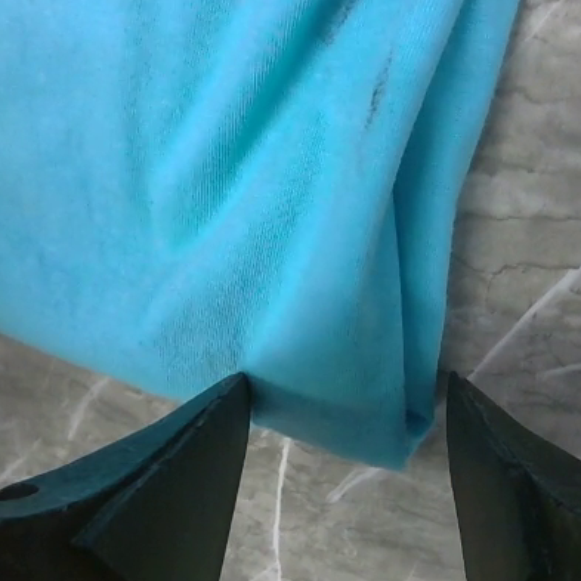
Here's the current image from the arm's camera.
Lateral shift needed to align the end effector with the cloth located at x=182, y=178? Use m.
0.037m left
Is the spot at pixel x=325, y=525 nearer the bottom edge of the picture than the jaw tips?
yes
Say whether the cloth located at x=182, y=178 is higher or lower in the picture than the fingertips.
higher
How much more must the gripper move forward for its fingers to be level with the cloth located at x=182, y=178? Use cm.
2.8cm
